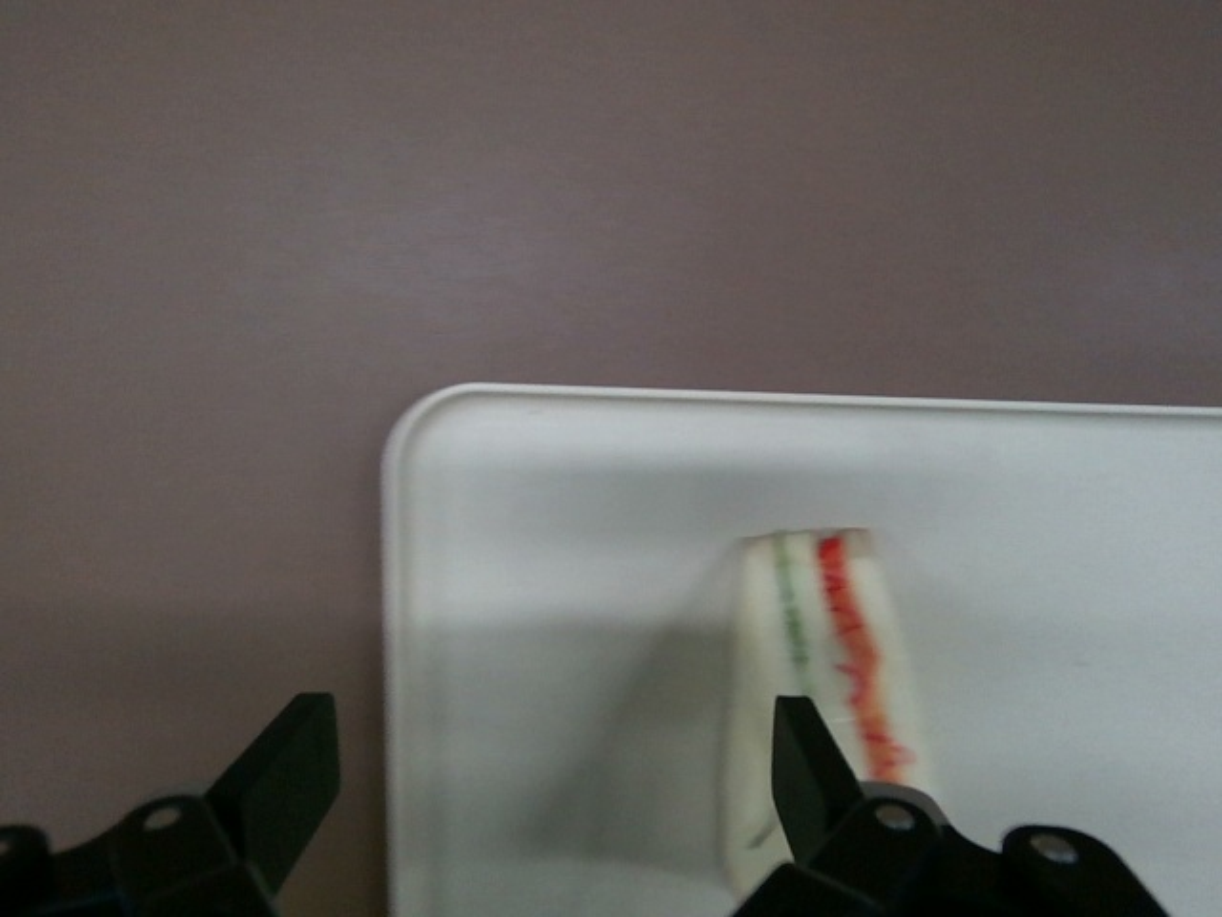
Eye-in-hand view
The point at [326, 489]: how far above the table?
about 0 mm
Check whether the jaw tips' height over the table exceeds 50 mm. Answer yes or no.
yes
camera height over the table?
about 284 mm
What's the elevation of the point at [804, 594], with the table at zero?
about 46 mm
